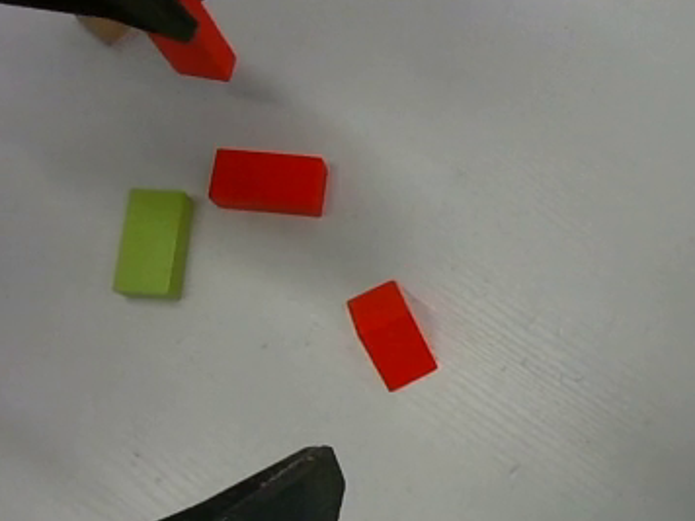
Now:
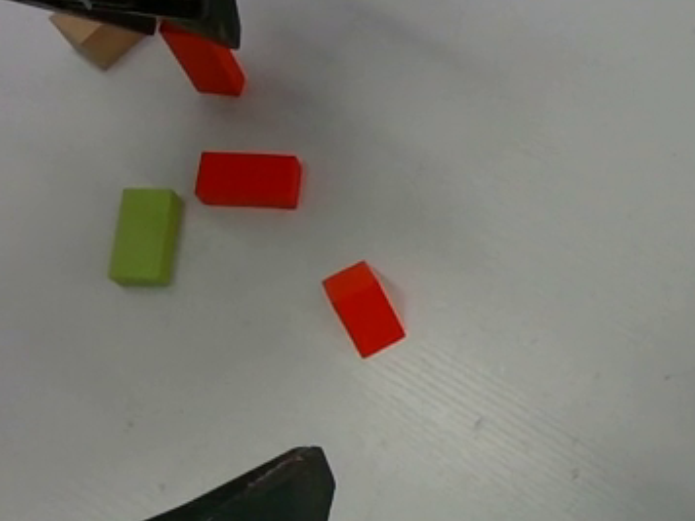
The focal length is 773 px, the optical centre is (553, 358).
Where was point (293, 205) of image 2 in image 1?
[318, 213]
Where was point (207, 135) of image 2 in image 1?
[224, 130]
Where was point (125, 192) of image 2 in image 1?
[133, 192]
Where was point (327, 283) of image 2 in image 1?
[351, 305]
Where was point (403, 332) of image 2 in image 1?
[434, 364]
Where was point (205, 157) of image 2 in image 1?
[221, 155]
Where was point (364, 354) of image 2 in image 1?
[391, 387]
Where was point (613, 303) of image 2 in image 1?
[669, 340]
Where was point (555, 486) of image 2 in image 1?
out of view
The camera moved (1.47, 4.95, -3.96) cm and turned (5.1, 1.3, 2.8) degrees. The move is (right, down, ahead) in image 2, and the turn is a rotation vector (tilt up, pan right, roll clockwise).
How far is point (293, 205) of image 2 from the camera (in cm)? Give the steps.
Same point in image 1: (318, 213)
Lens distortion: small
Corrected for the turn = (318, 213) rotated by (-5.1, -1.3, -2.8) degrees = (297, 294)
Disparity in y = 294 - 205 = 89 px
Pixels from centre = 294 - 358 = -64 px
Depth = (focal length × move down - pixels from centre × move ahead) / disparity = (773 × 4.95 - (-64) × (-3.96)) / 89 = (3826.35 - 253.44) / 89 = 3572.91 / 89 = 40.1 cm
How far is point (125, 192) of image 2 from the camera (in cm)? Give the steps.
Same point in image 1: (133, 192)
Lens distortion: small
Corrected for the turn = (133, 192) rotated by (-5.1, -1.3, -2.8) degrees = (110, 282)
Disparity in y = 282 - 192 = 90 px
Pixels from centre = 282 - 358 = -76 px
Depth = (focal length × move down - pixels from centre × move ahead) / disparity = (773 × 4.95 - (-76) × (-3.96)) / 90 = (3826.35 - 300.96) / 90 = 3525.39 / 90 = 39.2 cm
